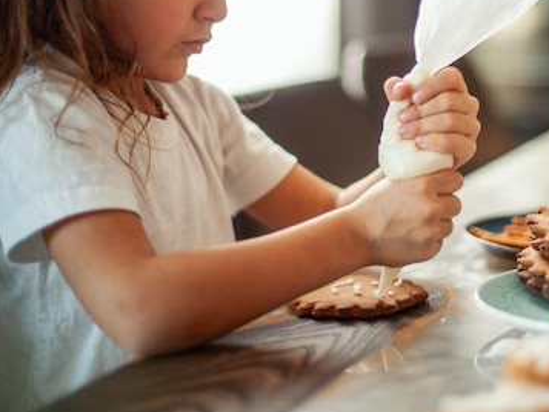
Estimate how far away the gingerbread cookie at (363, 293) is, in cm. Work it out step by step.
Opposite edges: (295, 300), (427, 299)
True size: about 12.6 cm
Apparent size = sqrt((427 - 295)^2 + (300 - 299)^2) = 132 px
Focal length: about 1090 px
Depth = focal length * true size / apparent size = 1090 * 12.6 / 132 = 104.0 cm
